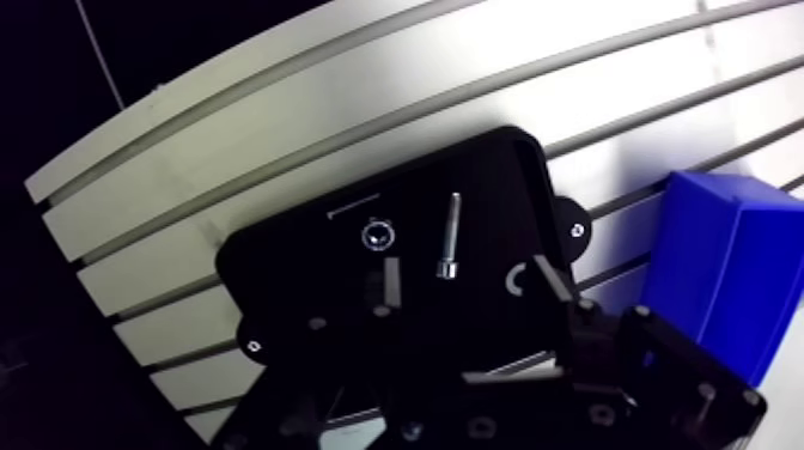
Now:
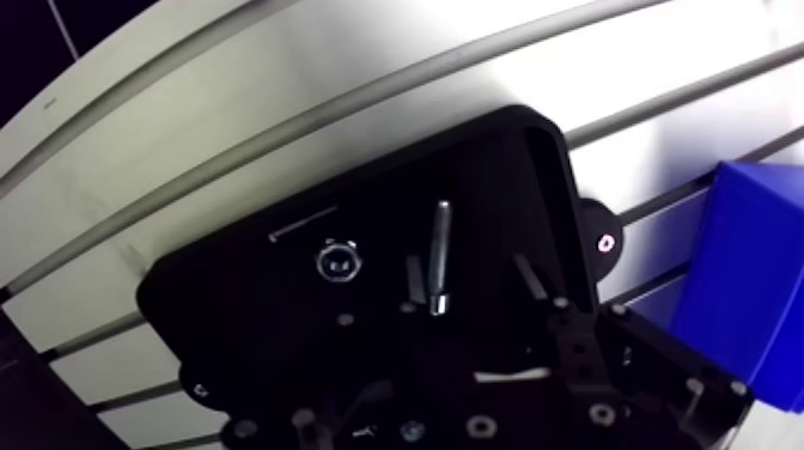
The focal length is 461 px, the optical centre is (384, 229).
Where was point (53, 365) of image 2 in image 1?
[117, 328]
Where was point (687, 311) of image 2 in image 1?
[649, 293]
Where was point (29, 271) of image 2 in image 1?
[109, 243]
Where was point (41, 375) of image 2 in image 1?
[104, 338]
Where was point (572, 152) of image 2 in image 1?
[549, 162]
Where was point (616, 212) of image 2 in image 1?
[585, 208]
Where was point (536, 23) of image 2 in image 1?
[525, 67]
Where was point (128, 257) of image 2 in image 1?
[206, 231]
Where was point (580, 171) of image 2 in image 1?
[555, 177]
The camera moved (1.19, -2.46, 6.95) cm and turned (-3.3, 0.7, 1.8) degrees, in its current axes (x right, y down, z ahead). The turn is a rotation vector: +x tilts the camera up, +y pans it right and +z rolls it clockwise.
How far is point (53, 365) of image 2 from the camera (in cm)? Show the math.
Same point in image 1: (117, 328)
Lens distortion: too large to triangulate
Depth ≈ 23.4 cm
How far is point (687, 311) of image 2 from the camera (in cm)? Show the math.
Same point in image 1: (649, 293)
Lens distortion: too large to triangulate
Depth ≈ 21.8 cm
